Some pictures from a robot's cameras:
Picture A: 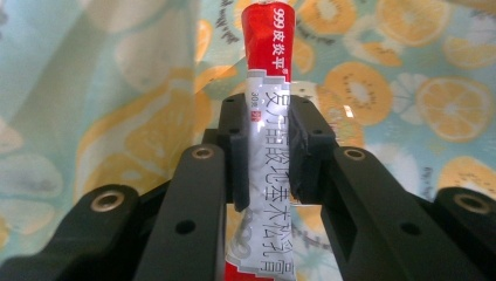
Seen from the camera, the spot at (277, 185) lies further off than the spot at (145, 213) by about 0.023m.
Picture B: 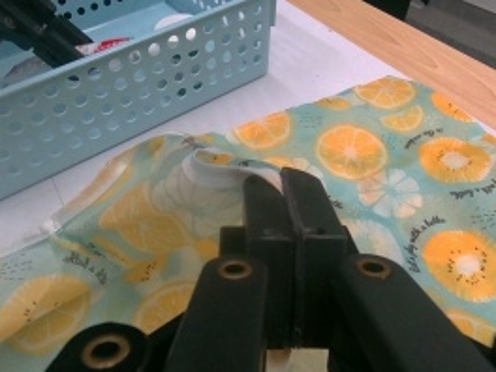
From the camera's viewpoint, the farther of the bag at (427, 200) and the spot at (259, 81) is the spot at (259, 81).
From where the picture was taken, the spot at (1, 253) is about 0.260m away.
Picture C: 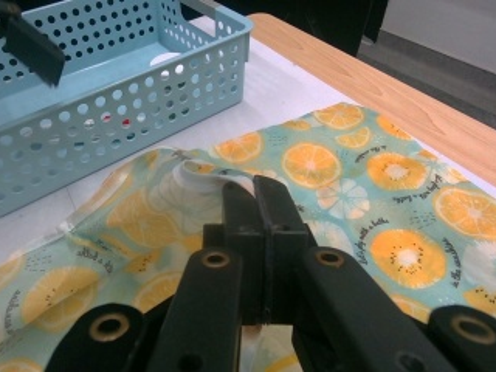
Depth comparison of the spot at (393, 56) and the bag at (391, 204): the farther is the spot at (393, 56).
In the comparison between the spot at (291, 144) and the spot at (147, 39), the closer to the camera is the spot at (291, 144).
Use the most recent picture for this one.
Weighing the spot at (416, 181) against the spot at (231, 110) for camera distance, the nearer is the spot at (416, 181).
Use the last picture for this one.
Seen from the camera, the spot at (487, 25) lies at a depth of 1.349m.
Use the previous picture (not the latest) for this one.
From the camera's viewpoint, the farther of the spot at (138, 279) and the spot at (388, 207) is the spot at (388, 207).
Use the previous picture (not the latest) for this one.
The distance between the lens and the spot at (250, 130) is 0.307m.
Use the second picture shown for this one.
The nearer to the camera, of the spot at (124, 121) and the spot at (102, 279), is the spot at (102, 279).
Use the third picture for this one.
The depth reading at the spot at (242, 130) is 0.341m.
